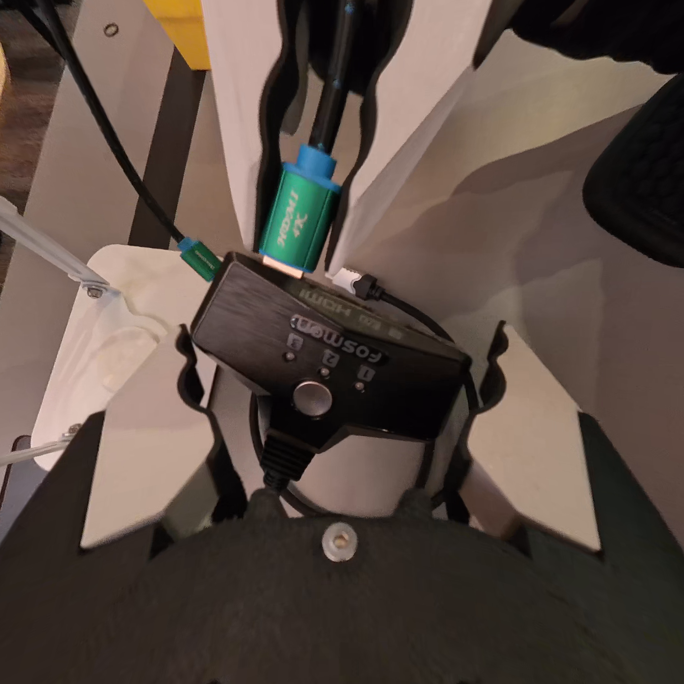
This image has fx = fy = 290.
Estimate how far the spot at 668,91 lies from the spot at 213,384 in the physical scene. 47.4 centimetres.
In this photo, does the spot at 409,212 lie less than 10 centimetres from the point the shot was taken from? No.
Is it the case that the spot at 289,21 is closer to the camera than the spot at 435,143? Yes.
Nearer to camera: the spot at 206,338, or the spot at 466,119? The spot at 206,338.
How far is the spot at 668,91 from where the picture was taken? 24.6 centimetres.
What is the Euclidean distance between the spot at 435,143 and the spot at 409,212? 7.7 centimetres.
How far does the spot at 213,384 lie from the point of view of this shot? 26.6 centimetres.
